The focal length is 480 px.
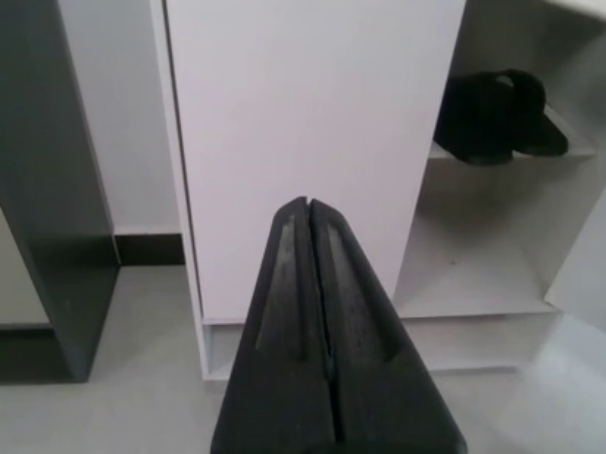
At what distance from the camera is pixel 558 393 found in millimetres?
718

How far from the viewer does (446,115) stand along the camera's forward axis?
601 millimetres

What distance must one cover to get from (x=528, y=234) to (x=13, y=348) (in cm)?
76.4

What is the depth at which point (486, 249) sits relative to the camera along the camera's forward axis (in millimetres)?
738

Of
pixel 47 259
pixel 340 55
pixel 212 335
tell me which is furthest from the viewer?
pixel 212 335

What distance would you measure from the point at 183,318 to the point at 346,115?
47.2 centimetres

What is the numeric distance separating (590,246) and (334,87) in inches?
15.08

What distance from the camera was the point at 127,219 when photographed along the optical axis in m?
0.804

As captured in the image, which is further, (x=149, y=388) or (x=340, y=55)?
(x=149, y=388)

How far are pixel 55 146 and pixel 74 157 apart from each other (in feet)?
0.214

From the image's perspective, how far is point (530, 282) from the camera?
68.9 cm

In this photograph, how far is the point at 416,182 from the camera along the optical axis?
503mm

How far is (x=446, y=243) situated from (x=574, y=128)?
22.8 cm

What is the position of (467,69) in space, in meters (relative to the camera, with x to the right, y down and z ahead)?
(0.237, -0.228, 0.717)

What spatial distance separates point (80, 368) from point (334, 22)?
555mm

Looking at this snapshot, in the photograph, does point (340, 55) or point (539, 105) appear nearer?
point (340, 55)

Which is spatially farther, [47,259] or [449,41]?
[47,259]

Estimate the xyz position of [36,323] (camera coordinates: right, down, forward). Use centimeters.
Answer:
(-33.4, 12.1, 57.3)

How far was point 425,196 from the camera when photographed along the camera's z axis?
2.710 ft

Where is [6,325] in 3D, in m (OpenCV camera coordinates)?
(-0.370, 0.123, 0.568)

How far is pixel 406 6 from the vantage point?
15.60 inches

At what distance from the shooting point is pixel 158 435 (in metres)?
0.617

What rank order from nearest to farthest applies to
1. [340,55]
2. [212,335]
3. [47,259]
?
1. [340,55]
2. [47,259]
3. [212,335]
